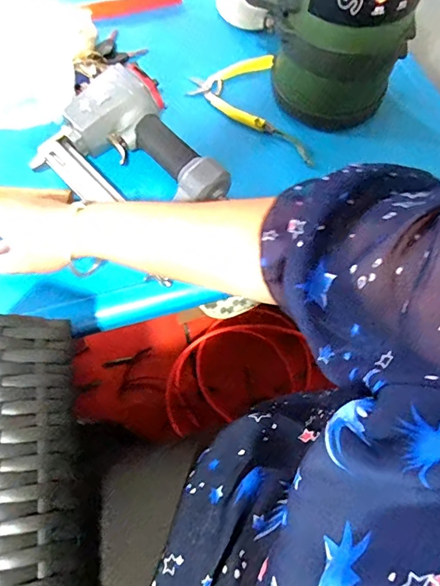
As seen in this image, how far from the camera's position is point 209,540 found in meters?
0.33

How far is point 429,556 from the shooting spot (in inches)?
6.07

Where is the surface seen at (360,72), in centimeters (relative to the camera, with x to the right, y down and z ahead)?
(15.5, -24.3, 46.8)

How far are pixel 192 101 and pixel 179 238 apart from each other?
30.4 centimetres

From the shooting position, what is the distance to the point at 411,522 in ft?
0.56

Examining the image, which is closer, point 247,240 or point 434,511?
point 434,511

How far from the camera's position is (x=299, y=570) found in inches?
8.04

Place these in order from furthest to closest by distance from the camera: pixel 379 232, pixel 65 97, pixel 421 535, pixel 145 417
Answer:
pixel 145 417 → pixel 65 97 → pixel 379 232 → pixel 421 535

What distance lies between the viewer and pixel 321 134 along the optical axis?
0.55 meters

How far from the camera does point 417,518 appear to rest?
0.17 meters

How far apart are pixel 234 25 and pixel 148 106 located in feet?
0.83

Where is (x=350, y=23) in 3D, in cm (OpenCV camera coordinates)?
(13.1, -26.9, 42.4)

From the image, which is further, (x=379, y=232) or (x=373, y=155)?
(x=373, y=155)

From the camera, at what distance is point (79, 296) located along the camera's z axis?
444 millimetres

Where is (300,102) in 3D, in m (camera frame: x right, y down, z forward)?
(0.100, -0.239, 0.532)

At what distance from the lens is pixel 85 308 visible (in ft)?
1.44

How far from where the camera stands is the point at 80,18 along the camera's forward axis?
57.9cm

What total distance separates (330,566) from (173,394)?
28.08 inches

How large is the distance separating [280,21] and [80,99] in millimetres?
240

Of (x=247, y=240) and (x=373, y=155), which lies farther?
(x=373, y=155)

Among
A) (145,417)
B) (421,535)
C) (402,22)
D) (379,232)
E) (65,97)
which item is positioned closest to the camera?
(421,535)

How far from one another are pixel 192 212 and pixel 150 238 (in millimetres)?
40
